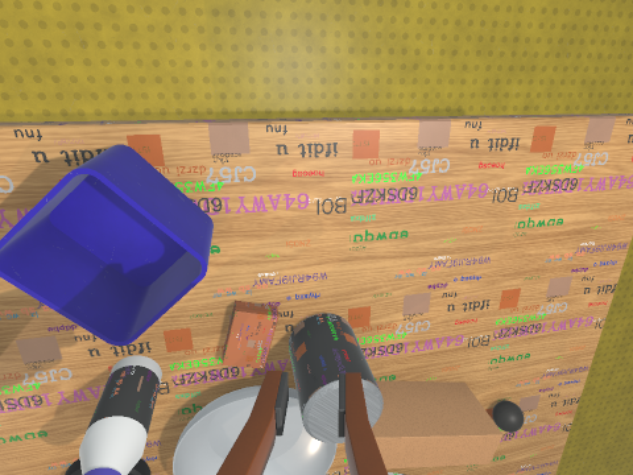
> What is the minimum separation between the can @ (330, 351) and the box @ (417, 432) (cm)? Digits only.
3.1
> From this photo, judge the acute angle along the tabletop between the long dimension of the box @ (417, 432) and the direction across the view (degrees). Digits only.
12
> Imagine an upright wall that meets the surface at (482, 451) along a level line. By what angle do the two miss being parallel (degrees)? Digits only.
90
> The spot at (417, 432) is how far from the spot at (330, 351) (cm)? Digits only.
14.7
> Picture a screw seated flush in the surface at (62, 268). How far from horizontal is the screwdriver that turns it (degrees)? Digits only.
0
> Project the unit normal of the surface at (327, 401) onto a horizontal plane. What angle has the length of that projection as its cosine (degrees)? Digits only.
89
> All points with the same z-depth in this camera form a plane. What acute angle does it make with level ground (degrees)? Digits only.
25
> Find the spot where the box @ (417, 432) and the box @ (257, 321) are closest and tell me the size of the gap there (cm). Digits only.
10.5
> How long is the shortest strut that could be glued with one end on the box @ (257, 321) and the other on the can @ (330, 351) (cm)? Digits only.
2.2
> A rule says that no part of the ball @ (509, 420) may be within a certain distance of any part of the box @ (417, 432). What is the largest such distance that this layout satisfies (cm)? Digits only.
5.2
